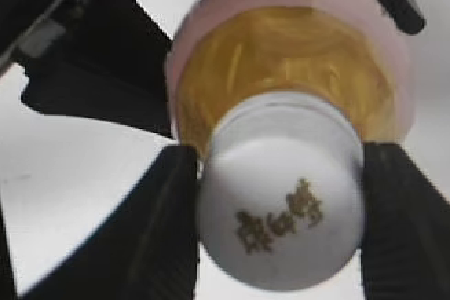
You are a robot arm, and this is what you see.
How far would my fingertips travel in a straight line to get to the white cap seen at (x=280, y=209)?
0.8 centimetres
